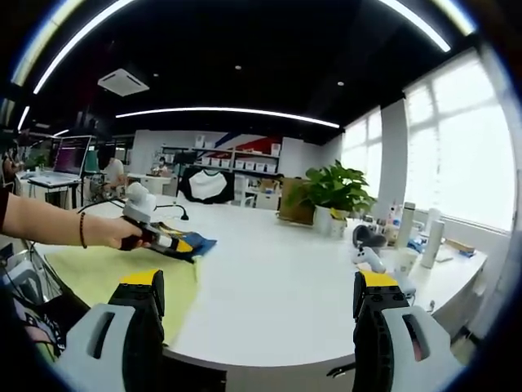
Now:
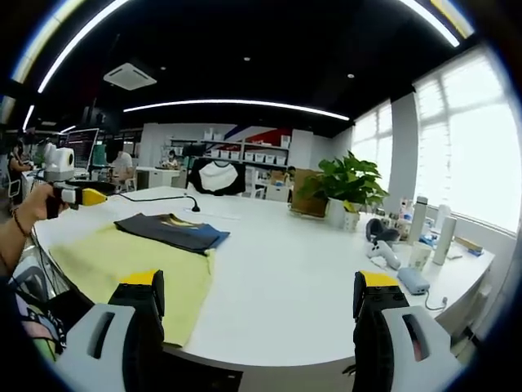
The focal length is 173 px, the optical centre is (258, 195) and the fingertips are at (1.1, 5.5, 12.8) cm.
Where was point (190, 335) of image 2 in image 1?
[177, 335]
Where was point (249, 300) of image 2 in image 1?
[233, 304]
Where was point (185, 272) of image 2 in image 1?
[172, 278]
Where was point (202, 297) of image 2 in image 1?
[189, 302]
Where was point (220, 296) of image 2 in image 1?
[206, 300]
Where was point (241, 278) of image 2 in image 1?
[227, 284]
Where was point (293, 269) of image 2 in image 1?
[278, 276]
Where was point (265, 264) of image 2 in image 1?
[251, 270]
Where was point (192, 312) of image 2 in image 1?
[179, 315]
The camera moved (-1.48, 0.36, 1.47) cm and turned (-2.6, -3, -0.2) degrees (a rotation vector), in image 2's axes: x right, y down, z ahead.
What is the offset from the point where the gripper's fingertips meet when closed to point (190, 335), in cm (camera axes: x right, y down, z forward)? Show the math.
Match in image 1: (177, 335)
Lens distortion: too large to triangulate
Depth: about 14.6 cm
Right of the camera: about -8.3 cm
Down from the camera: about 17.0 cm
Offset = (right, down, depth) - fingertips = (-8.3, 17.0, 14.6) - (1.1, 5.5, 12.8) = (-9.4, 11.5, 1.8) cm
If I closed now, would that point be between the fingertips? no
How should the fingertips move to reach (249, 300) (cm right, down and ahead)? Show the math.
Match in image 1: (233, 304)
Lens distortion: too large to triangulate
Depth: about 23.9 cm
Right of the camera: about -1.5 cm
Down from the camera: about 16.7 cm
Offset = (right, down, depth) - fingertips = (-1.5, 16.7, 23.9) - (1.1, 5.5, 12.8) = (-2.6, 11.2, 11.1) cm
If I closed now, would that point be between the fingertips? no
